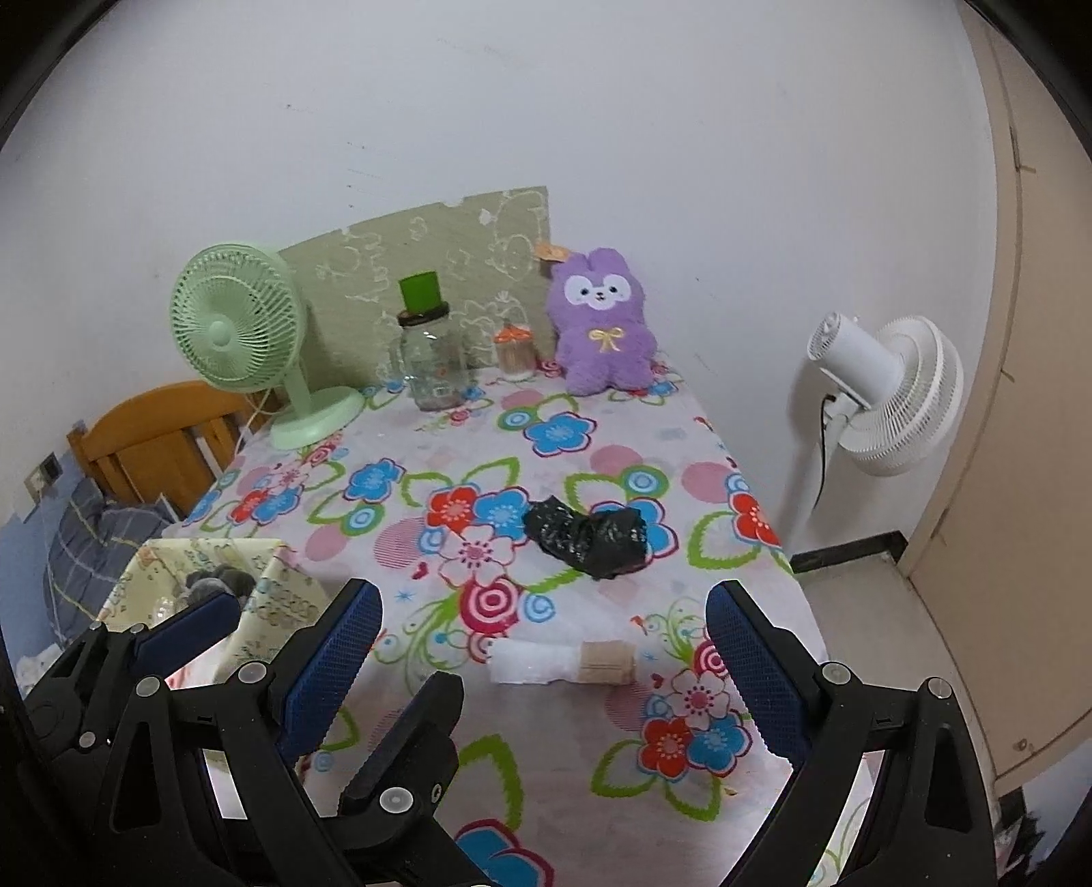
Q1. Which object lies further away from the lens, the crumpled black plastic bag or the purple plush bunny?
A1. purple plush bunny

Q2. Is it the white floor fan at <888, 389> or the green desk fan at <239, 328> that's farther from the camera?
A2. white floor fan

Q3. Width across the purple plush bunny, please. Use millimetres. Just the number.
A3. 129

